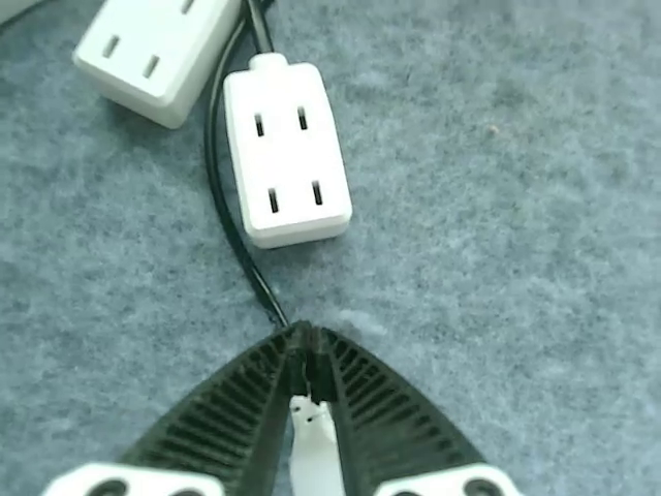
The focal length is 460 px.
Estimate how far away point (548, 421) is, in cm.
13.8
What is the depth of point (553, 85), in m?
0.156
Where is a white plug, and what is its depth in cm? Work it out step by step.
Location: (294, 200)
Edge pixels: (268, 54), (302, 242)
Apparent span = √((302 − 268)² + (242 − 54)²) = 191 px
Physical span ≈ 5.7 cm
Distance = focal length × physical span ÷ apparent span = 460 × 5.7 ÷ 191 = 13.7 cm
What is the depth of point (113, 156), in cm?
14.5
